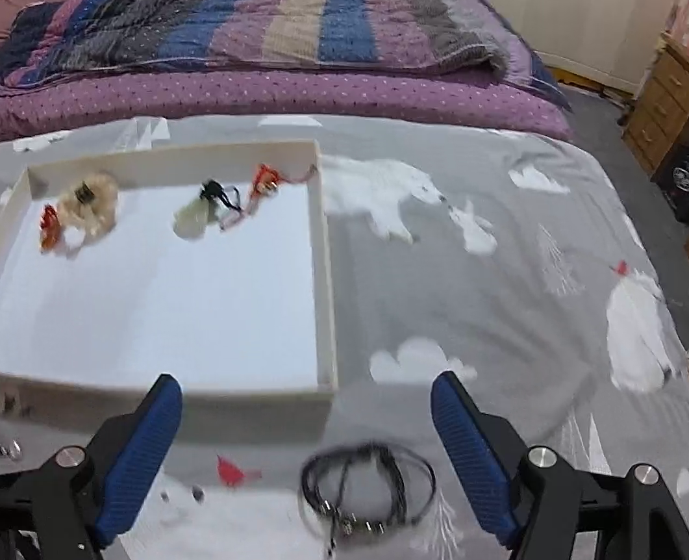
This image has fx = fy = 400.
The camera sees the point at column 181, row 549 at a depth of 8 inches.
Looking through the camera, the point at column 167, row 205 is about 14 inches away.
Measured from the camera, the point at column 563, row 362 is 12 inches away.
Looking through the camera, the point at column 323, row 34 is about 39 inches away.
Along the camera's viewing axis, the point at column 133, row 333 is 11 inches out.
